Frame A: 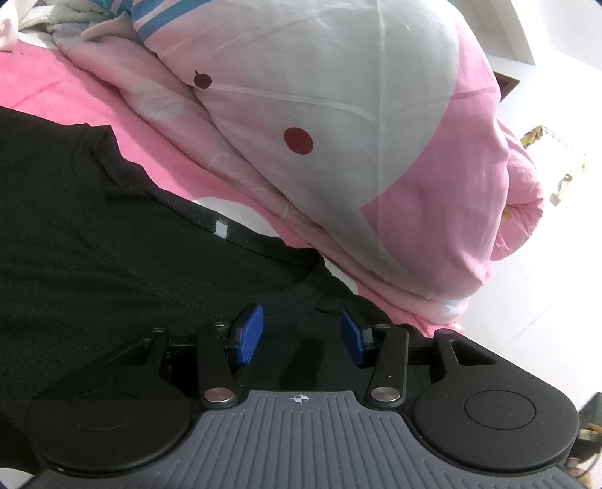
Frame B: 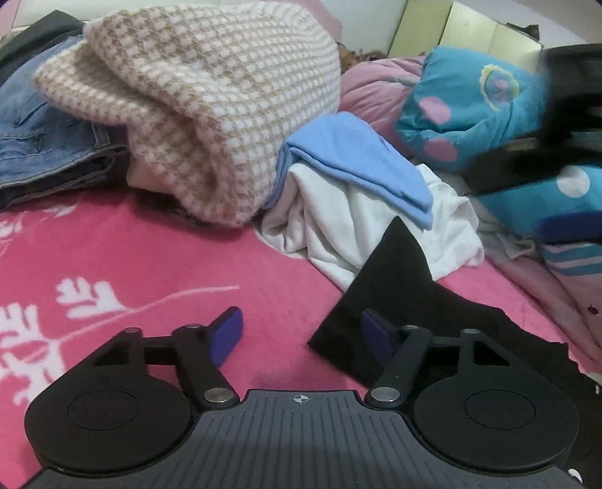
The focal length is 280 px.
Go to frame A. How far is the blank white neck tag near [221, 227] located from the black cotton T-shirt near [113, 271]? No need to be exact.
About 3 inches apart.
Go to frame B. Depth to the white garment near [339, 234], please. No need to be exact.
About 9 inches.
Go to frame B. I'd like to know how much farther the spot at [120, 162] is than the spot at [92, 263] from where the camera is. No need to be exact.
Roughly 2 inches.
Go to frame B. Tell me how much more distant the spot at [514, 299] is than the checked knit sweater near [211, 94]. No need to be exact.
by 5 inches
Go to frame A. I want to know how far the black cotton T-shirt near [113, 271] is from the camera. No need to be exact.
Estimated at 4 inches.
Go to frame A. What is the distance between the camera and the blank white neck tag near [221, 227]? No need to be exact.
Maybe 7 inches.
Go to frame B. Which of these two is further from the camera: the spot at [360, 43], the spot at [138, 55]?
The more distant is the spot at [360, 43].
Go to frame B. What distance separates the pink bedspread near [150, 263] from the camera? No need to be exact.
6 inches or so.
